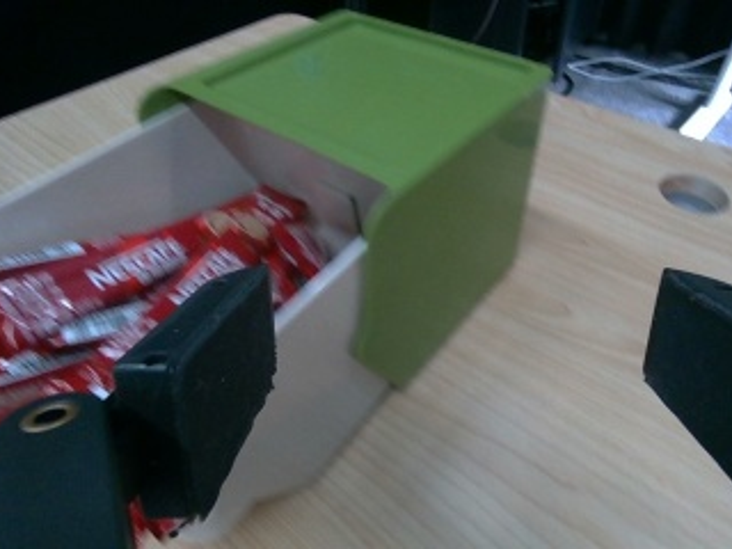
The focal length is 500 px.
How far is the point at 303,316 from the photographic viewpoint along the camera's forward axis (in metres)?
0.158

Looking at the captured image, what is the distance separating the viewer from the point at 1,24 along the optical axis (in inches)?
32.27

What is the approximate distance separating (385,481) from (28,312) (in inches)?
6.23

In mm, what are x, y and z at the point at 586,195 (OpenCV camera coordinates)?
(167, -60, 361)

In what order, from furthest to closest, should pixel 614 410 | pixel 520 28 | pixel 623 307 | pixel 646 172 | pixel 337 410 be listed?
pixel 520 28 > pixel 646 172 > pixel 623 307 > pixel 614 410 > pixel 337 410

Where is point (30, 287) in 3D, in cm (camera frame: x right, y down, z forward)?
(-12.2, 0.5, 19.2)

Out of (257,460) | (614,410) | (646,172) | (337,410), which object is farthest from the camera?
(646,172)

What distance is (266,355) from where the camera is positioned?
3.64 inches

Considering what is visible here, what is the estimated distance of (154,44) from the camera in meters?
1.045

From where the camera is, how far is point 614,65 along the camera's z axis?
1.858 meters

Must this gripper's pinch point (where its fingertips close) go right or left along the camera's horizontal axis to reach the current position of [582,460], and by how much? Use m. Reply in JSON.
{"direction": "right", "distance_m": 0.083}

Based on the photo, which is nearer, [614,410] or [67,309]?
[67,309]

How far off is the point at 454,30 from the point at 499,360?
142.6 cm

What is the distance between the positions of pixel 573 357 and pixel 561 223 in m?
0.116

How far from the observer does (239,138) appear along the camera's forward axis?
0.847ft

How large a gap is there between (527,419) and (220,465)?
20.0 centimetres

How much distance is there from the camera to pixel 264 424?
0.563 ft

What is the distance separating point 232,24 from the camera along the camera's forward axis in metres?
1.204

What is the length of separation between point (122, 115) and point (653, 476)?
513mm

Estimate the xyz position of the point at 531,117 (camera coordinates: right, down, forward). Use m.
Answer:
(0.079, -0.074, 0.229)

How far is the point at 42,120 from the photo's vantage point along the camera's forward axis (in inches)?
19.40

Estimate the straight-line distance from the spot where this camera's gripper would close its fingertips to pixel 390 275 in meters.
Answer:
0.078

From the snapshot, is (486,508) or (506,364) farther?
(506,364)

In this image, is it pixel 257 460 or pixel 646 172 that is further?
pixel 646 172

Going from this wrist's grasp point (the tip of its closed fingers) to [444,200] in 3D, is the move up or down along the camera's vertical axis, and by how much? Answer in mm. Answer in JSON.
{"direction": "up", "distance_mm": 36}

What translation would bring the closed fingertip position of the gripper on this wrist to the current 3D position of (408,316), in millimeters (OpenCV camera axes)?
(0, 12, 108)

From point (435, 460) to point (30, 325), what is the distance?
6.83 inches
